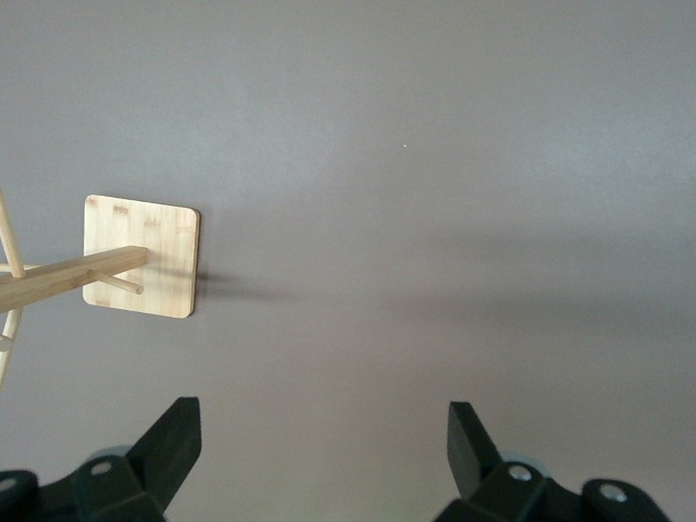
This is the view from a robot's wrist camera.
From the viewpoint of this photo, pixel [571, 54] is 53.4 cm away.
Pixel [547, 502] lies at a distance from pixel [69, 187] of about 68.7 cm.
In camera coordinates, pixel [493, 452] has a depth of 11.7 cm.
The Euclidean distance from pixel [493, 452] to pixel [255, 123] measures 53.9 cm.
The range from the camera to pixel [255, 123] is 56.7 cm.
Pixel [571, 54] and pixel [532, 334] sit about 37.5 cm from each other.
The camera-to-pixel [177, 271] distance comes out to 59.8 cm.
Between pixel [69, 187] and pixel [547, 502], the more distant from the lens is pixel [69, 187].
